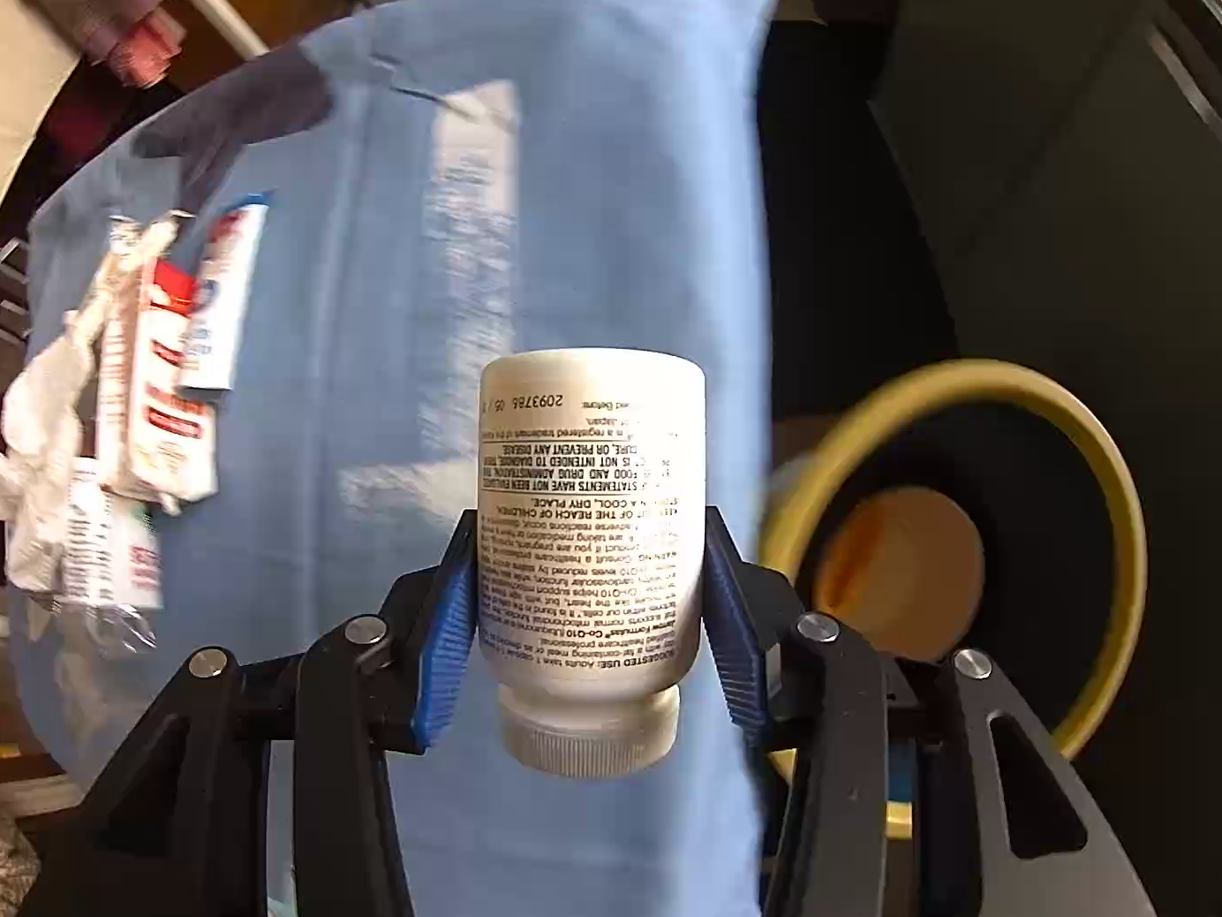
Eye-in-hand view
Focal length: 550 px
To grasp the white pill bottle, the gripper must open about 1.7 inches.
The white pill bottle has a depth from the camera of 3.6 inches.
